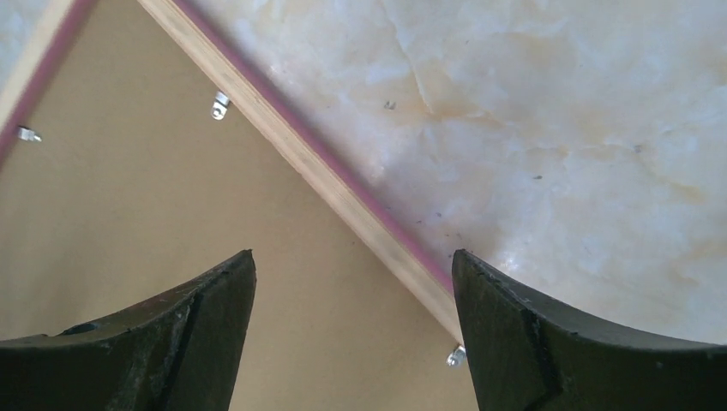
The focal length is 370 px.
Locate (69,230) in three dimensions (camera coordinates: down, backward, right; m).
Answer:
(0.017, -0.275, -0.221)

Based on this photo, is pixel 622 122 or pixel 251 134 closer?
pixel 622 122

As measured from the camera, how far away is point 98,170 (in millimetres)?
260

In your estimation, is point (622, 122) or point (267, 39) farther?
point (267, 39)

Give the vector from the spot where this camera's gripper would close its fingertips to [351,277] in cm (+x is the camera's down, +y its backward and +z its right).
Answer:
(2.2, -7.6, -0.4)

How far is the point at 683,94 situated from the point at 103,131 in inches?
13.34

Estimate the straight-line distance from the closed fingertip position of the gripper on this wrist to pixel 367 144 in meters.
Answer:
0.084

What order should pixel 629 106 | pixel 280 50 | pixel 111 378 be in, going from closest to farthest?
pixel 111 378 → pixel 629 106 → pixel 280 50

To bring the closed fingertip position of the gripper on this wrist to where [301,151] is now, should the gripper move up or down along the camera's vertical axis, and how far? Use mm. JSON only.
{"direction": "up", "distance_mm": 54}

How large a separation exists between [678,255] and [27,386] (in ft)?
0.787

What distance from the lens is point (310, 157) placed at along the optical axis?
218 millimetres

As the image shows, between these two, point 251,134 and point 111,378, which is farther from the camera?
point 251,134

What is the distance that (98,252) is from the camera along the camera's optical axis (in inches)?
10.69

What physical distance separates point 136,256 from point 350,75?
0.198 metres

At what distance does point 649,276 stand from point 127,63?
0.331 metres

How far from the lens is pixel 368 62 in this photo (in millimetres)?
202

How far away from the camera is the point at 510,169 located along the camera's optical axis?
19.4 centimetres

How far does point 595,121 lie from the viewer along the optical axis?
0.592 ft

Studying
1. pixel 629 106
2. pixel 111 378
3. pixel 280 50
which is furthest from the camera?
pixel 280 50

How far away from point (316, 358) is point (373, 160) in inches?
5.25

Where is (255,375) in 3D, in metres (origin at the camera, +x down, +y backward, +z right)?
(0.116, -0.254, -0.075)

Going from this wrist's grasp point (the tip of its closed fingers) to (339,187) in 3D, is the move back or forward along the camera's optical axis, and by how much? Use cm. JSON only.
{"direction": "forward", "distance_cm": 6.7}

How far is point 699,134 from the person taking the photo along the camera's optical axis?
0.560ft

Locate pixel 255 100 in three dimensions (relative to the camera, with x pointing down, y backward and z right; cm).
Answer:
(-6.4, -22.0, -6.4)

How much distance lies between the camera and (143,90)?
0.240 metres

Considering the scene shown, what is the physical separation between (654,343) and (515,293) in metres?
0.038

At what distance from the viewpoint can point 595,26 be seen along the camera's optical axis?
6.85 inches
